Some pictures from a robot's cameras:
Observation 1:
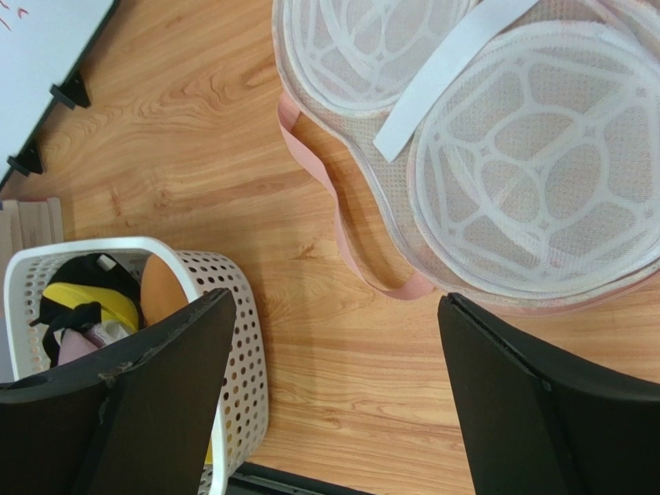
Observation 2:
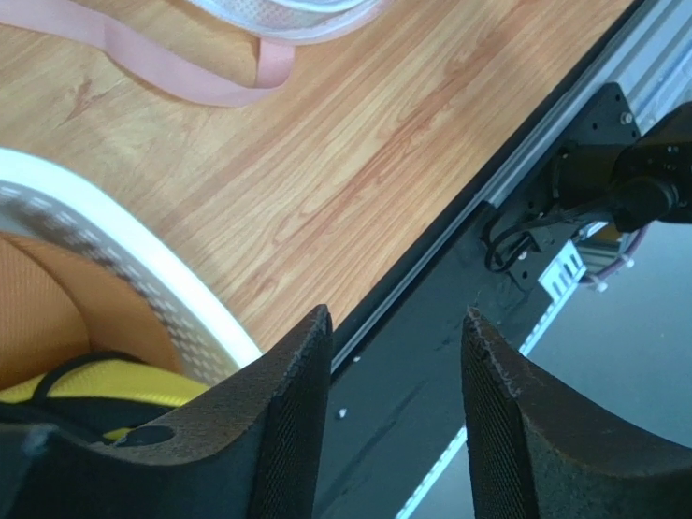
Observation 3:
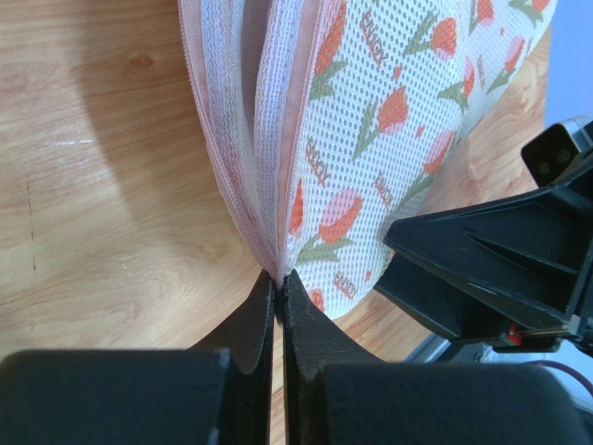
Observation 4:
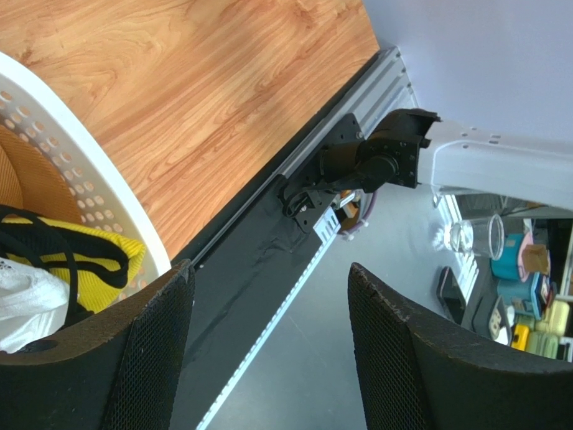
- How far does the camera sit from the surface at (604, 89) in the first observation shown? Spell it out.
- nine inches
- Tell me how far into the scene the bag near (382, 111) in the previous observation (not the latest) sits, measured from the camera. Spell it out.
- seven inches
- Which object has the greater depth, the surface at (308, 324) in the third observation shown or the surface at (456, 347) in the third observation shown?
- the surface at (456, 347) in the third observation shown
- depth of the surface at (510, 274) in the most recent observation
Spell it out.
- one hundred thirty-six inches
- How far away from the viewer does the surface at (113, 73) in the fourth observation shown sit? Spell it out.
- fourteen inches
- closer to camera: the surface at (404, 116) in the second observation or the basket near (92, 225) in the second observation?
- the basket near (92, 225) in the second observation
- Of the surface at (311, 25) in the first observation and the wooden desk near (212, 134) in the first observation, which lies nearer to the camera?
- the surface at (311, 25) in the first observation
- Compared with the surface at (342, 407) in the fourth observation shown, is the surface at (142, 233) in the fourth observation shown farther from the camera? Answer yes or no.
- no
